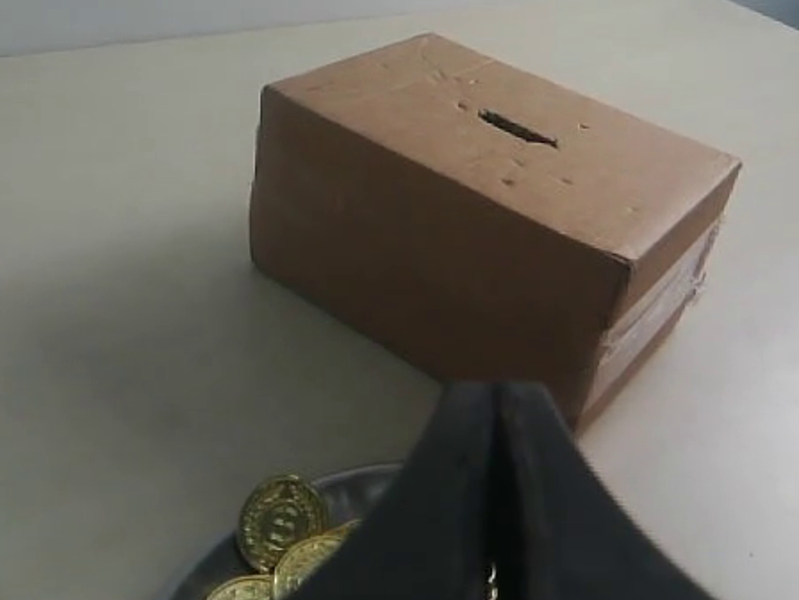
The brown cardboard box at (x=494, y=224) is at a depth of 358 mm.
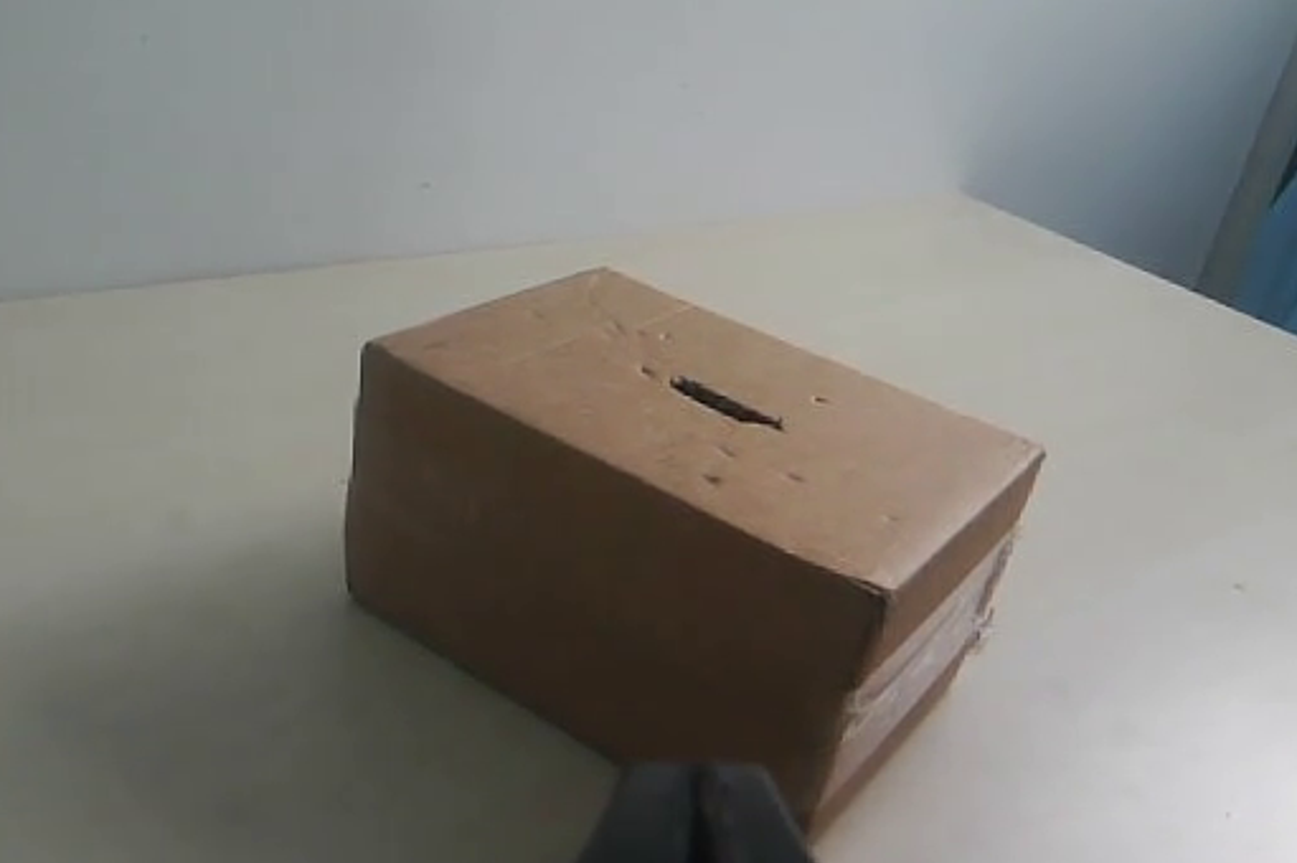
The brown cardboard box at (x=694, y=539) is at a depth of 358 mm.
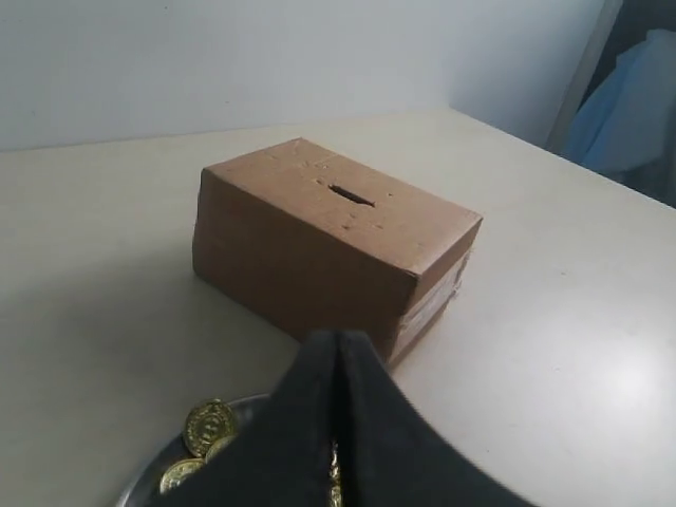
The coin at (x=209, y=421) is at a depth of 316 mm.
